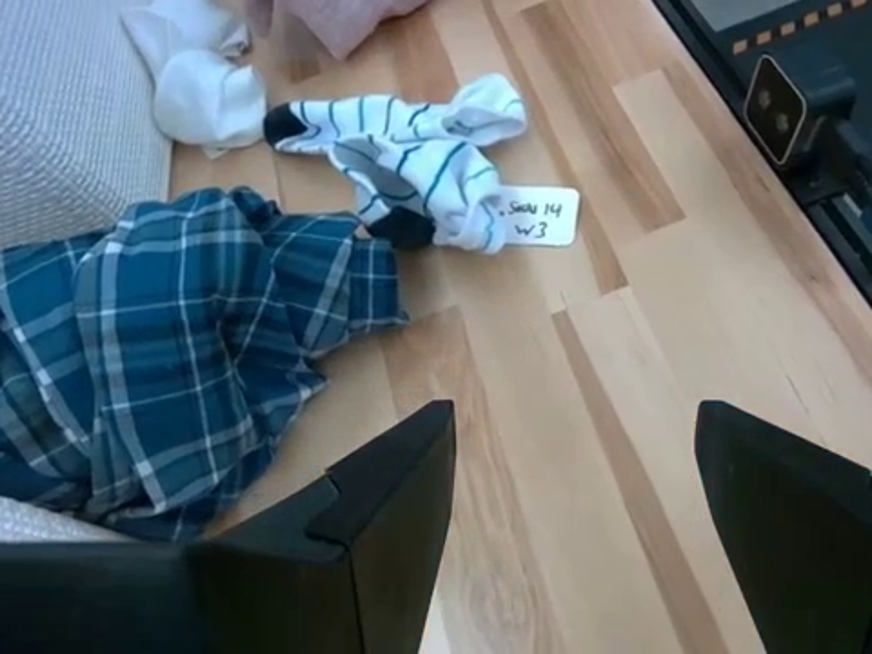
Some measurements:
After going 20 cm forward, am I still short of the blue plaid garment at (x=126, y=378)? No
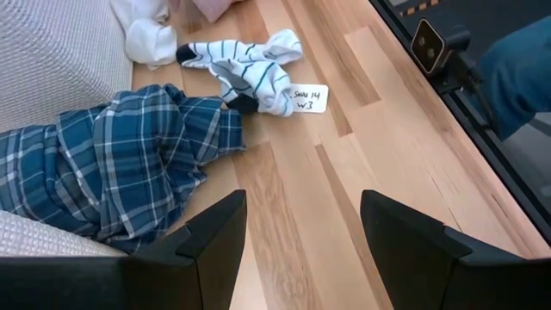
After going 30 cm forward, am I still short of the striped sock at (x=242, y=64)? No
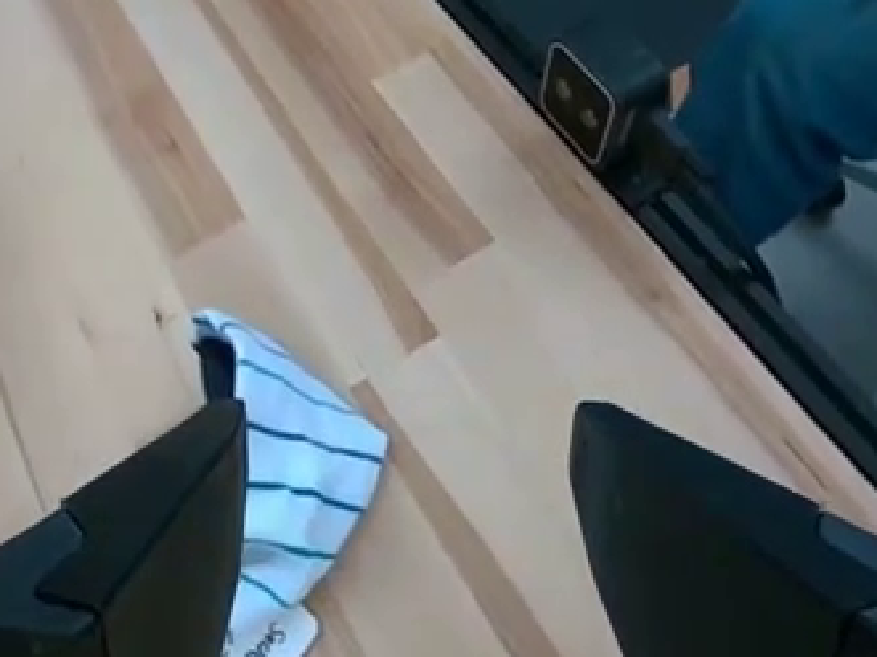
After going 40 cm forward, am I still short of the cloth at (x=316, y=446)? No
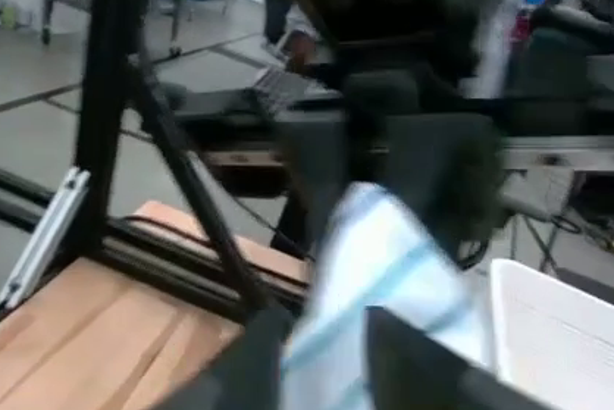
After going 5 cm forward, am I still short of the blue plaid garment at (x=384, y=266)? No
